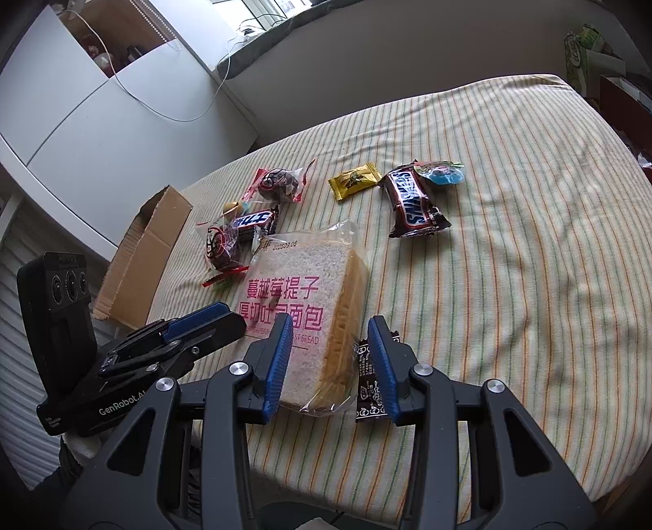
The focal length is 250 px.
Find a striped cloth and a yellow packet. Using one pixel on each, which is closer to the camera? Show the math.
Striped cloth: at (533, 293), depth ≈ 10.7 cm
Yellow packet: at (363, 177), depth ≈ 21.8 cm
Comparison: 10.7 < 21.8
Answer: striped cloth
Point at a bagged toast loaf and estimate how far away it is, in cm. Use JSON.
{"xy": [313, 277], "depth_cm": 14.2}
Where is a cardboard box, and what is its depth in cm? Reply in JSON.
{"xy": [134, 273], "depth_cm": 28.8}
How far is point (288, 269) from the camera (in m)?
0.15
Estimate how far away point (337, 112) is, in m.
0.70
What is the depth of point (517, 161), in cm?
15.3
